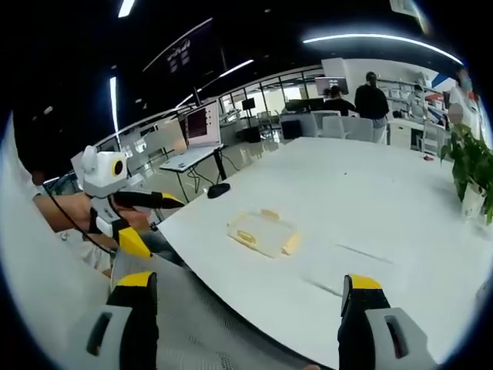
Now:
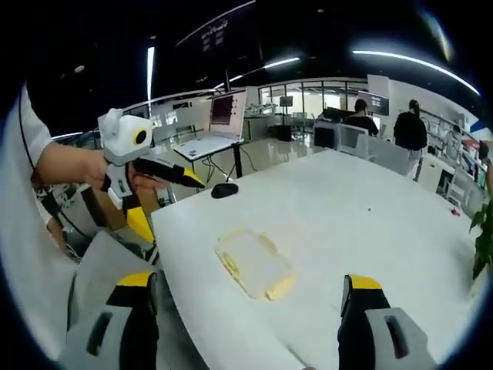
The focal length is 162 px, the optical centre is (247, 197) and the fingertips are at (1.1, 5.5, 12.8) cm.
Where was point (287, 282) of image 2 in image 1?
[294, 238]
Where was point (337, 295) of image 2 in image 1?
[340, 237]
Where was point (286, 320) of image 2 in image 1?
[305, 265]
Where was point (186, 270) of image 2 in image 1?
[206, 255]
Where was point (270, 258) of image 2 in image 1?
[275, 225]
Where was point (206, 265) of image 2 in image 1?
[224, 246]
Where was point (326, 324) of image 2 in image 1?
[339, 258]
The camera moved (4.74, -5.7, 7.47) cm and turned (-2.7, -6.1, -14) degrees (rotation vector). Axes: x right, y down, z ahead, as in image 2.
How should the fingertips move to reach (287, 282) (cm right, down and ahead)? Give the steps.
In image 1: (294, 238)
Lens distortion: too large to triangulate
Estimated depth ≈ 27.5 cm
Right of the camera ≈ 7.6 cm
Down from the camera ≈ 16.6 cm
Offset = (right, down, depth) - fingertips = (7.6, 16.6, 27.5) - (1.1, 5.5, 12.8) = (6.5, 11.1, 14.7) cm
Would the fingertips close on that exact spot? no
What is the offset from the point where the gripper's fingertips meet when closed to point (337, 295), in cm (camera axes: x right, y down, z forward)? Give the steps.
In image 1: (340, 237)
Lens distortion: too large to triangulate
Estimated depth ≈ 22.9 cm
Right of the camera ≈ 17.0 cm
Down from the camera ≈ 18.5 cm
Offset = (right, down, depth) - fingertips = (17.0, 18.5, 22.9) - (1.1, 5.5, 12.8) = (15.9, 13.0, 10.1) cm
Would the fingertips close on that exact spot? no
